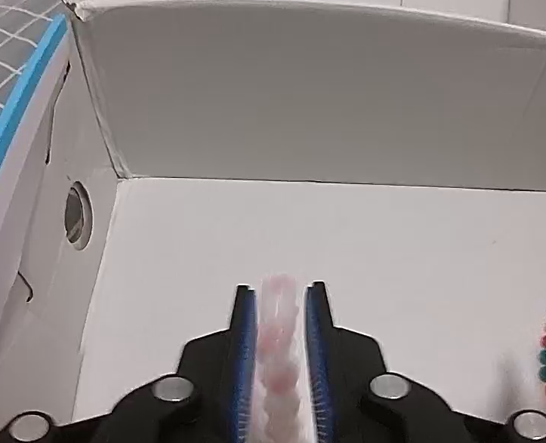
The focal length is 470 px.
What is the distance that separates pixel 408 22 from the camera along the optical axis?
0.190 metres

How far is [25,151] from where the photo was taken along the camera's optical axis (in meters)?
0.151

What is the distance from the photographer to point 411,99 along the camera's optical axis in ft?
0.744

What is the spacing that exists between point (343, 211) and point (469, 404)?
0.131m

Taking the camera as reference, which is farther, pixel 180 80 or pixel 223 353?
pixel 180 80

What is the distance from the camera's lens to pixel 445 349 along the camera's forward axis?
0.736ft

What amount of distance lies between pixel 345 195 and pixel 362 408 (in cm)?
21.0

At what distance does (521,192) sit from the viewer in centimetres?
28.6

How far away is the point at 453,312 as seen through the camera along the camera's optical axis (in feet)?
0.777

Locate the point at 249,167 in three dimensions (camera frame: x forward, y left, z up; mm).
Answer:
(271, 14, 31)

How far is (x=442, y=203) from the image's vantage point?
0.278 metres

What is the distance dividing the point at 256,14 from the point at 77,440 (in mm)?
178

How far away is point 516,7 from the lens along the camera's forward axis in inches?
14.73

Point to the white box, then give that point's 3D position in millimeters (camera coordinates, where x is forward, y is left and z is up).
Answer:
[304,95], at (227, -16, 63)

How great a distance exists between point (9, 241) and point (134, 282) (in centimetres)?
10.2

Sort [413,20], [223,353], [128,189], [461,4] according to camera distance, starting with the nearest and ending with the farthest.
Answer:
1. [223,353]
2. [413,20]
3. [128,189]
4. [461,4]

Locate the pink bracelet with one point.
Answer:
[279,375]

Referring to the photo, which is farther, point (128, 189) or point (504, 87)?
point (128, 189)

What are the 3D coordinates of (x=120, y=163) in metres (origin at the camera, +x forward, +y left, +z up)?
(0.265, 0.091, 0.034)
